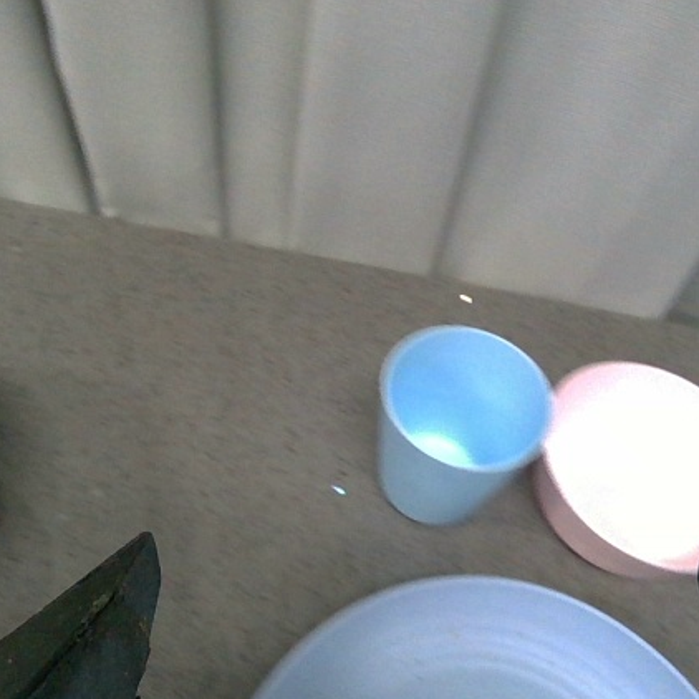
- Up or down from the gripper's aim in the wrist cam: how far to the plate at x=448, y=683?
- down 18.3 centimetres
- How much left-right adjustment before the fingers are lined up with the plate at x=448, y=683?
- right 3.0 centimetres
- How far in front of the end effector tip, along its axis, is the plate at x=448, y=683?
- 11.4 centimetres
